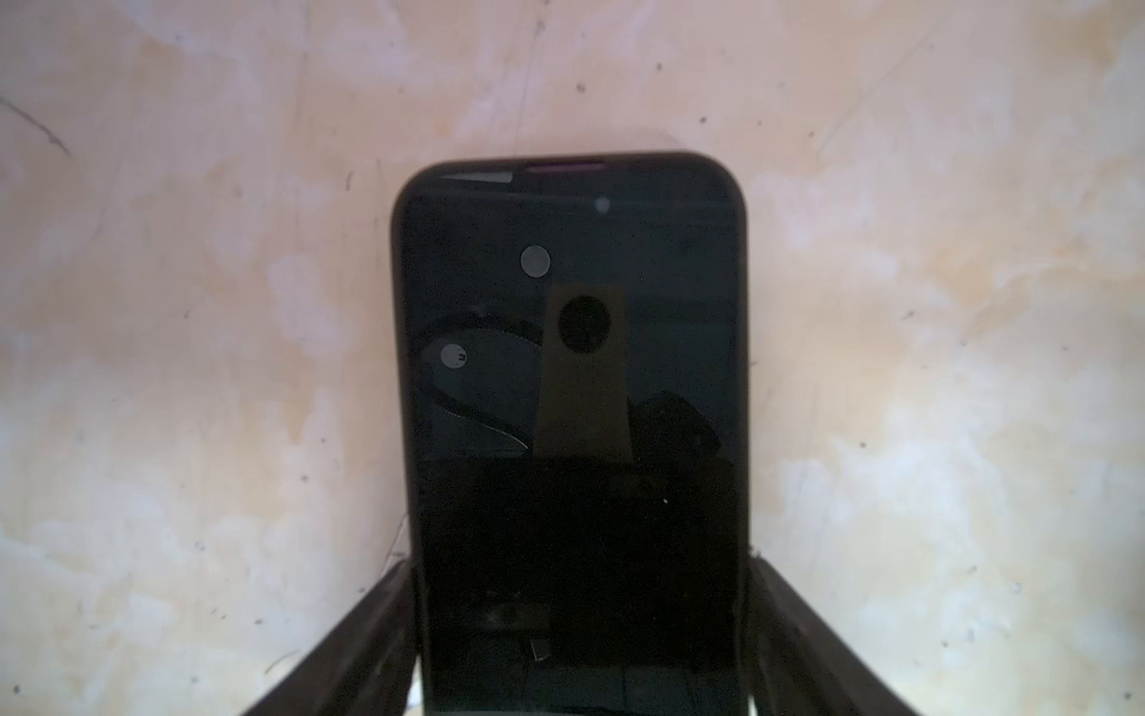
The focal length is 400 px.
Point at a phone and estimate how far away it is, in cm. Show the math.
Position in the image: (570, 267)
Edge pixels: (404, 437), (748, 434)
Apparent size = √((748 − 404)² + (437 − 434)²) = 344 px
Real size ≈ 7.6 cm
Depth = focal length × real size ÷ apparent size = 400 × 7.6 ÷ 344 = 8.8 cm
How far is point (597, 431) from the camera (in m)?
0.089
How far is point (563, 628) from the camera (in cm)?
9.1
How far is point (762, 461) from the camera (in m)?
0.097
